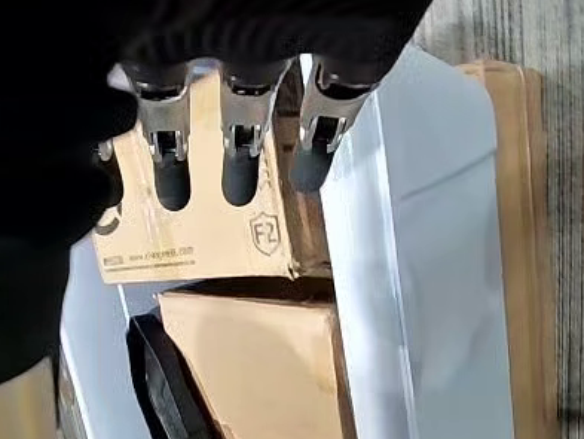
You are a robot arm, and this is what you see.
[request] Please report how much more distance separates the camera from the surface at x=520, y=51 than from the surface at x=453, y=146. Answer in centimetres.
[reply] about 20.0 centimetres
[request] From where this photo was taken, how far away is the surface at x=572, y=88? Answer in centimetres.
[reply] about 56.4 centimetres
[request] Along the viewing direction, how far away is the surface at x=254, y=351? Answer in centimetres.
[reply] about 39.0 centimetres
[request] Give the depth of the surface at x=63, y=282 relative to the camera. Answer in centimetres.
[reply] about 6.5 centimetres
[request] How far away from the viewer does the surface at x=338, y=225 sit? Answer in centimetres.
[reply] about 23.3 centimetres
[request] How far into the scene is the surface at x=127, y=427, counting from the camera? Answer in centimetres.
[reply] about 50.9 centimetres
